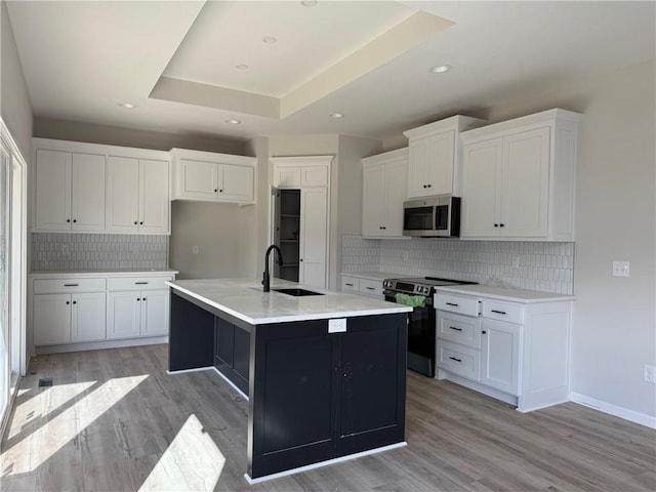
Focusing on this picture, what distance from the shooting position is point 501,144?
4082 millimetres

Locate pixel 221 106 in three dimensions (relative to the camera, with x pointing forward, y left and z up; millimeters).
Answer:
(4875, 1105, 1457)

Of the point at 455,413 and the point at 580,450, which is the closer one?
the point at 580,450

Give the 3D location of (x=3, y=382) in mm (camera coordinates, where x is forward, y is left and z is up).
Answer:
(3207, 2223, -938)

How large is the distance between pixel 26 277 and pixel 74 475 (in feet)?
7.78

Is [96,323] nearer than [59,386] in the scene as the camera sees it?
No

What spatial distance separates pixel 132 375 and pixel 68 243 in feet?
6.97

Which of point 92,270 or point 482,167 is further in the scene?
point 92,270

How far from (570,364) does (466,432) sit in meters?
1.27

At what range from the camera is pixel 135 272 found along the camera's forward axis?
5320 mm

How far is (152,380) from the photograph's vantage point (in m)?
4.14

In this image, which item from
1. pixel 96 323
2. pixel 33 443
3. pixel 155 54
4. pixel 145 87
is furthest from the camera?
pixel 96 323

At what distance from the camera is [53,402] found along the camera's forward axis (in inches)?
141

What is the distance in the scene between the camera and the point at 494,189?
4.14 meters

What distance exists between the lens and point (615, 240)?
11.7 ft

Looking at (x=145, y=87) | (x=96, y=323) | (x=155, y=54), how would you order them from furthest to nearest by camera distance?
(x=96, y=323)
(x=145, y=87)
(x=155, y=54)

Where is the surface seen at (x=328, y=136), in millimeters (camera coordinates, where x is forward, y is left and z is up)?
(5879, -6, 1371)

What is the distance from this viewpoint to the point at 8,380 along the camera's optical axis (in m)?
3.42

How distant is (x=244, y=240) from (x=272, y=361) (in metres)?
4.11

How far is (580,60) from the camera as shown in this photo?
11.2 feet

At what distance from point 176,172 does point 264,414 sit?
390cm

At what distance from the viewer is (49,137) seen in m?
5.42

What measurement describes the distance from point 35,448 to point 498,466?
2749mm
